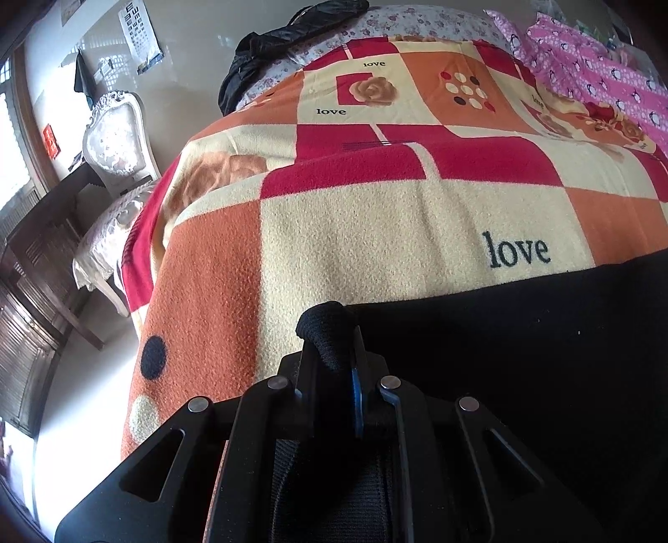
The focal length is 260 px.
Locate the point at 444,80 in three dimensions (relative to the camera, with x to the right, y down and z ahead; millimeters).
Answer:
(269, -457, 434)

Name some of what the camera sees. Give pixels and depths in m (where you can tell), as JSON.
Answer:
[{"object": "chair", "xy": [117, 138]}, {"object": "black bag", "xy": [284, 45]}, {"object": "pants", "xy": [521, 334], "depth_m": 0.118}, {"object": "blanket", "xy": [375, 225], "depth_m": 0.162}]

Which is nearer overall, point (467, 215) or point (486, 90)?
point (467, 215)

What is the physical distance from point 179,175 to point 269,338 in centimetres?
38.9

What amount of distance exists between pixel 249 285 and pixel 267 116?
0.408 meters

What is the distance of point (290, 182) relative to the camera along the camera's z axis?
0.192 m

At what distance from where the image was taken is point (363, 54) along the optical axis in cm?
50.9

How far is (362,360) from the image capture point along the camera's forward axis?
96 millimetres

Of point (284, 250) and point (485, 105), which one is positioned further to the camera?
point (485, 105)

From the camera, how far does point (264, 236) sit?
176mm

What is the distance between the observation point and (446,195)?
0.159m

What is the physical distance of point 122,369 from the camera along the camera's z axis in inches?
33.87

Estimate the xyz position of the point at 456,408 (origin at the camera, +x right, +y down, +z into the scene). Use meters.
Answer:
(0.041, 0.043, 0.068)

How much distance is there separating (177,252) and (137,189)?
1107 millimetres

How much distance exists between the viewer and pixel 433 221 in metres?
0.155

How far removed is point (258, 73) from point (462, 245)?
84.5 cm

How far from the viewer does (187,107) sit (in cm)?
98.4

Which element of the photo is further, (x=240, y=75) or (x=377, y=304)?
(x=240, y=75)
